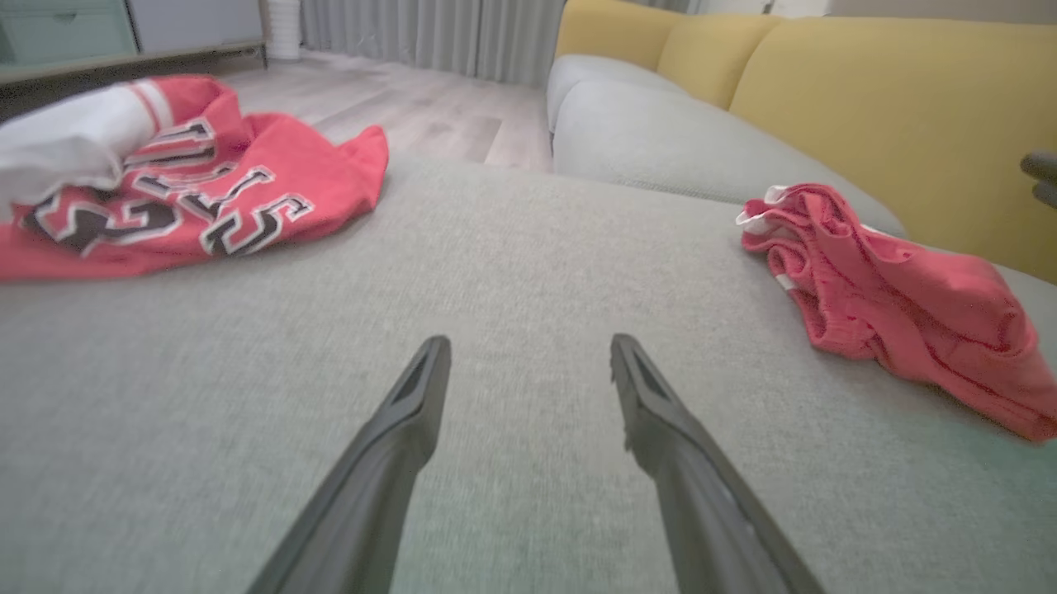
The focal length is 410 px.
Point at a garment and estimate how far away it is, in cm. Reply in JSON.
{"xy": [908, 306], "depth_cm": 21.4}
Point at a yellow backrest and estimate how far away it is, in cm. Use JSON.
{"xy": [912, 100], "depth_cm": 74.1}
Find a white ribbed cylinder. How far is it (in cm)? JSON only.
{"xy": [284, 35], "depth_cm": 254.1}
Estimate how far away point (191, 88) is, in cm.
24.9
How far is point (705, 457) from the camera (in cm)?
7.0
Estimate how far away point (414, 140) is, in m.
1.665
